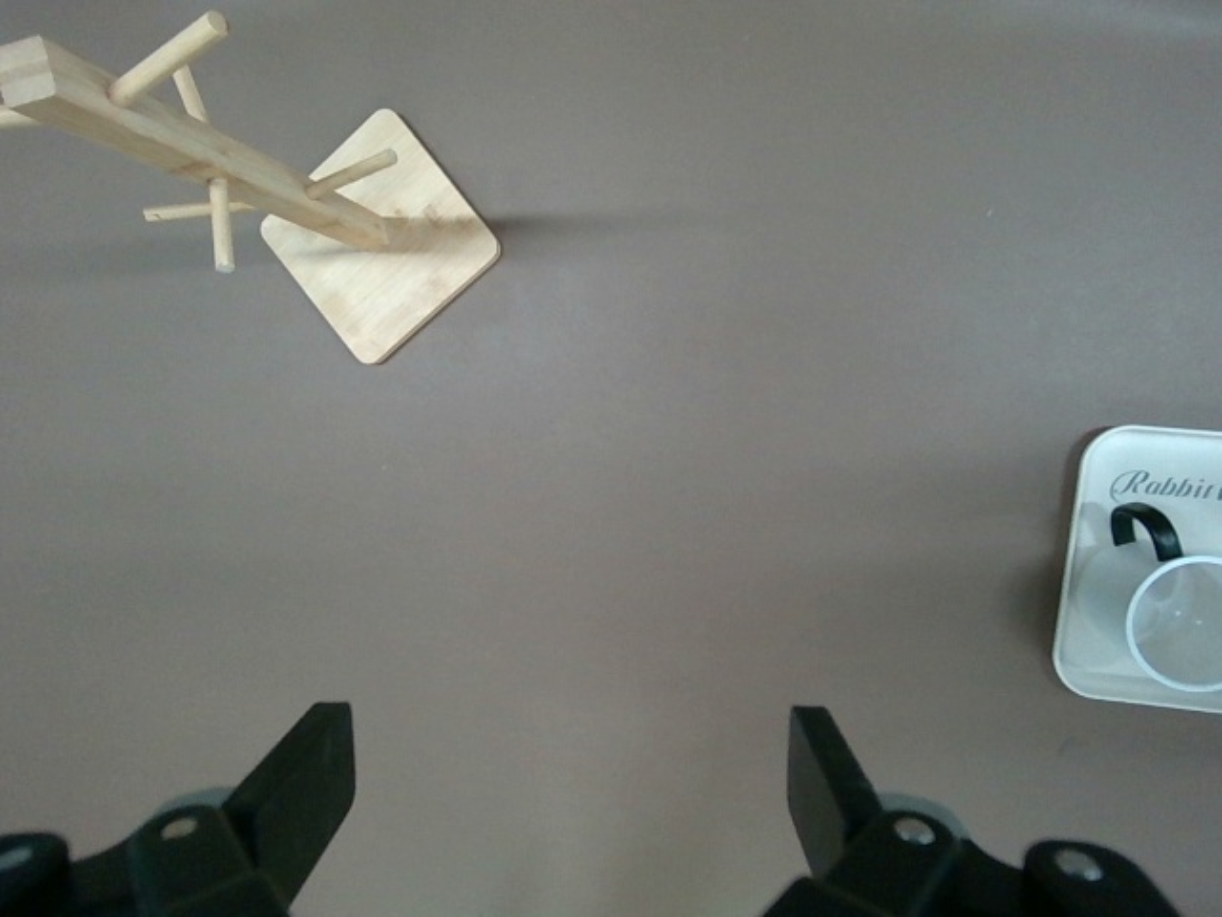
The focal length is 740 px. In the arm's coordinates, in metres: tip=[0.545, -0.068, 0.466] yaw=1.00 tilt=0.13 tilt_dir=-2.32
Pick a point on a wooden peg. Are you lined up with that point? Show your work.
Wooden peg: pixel (146, 77)
Where the gripper would land: (679, 503)
Gap right in the image ≈ -0.216 m
Gap up in the image ≈ 0.230 m
Image right, in the arm's axes = (cos(yaw), sin(yaw)) = (cos(1.00), sin(1.00)) = (0.540, 0.841)
Image up, in the arm's axes = (-sin(yaw), cos(yaw)) = (-0.841, 0.540)
Move = gap right × image right + gap up × image up = -0.216 × (0.540, 0.841) + 0.230 × (-0.841, 0.540) = (-0.310, -0.057) m
Goal = tip + move = (0.545, -0.068) + (-0.310, -0.057) = (0.235, -0.125) m
Distance to move = √((-0.310)² + (-0.057)²) = 0.315 m
Lined up (within 0.02 m)? 0.315 ≥ 0.02, so no
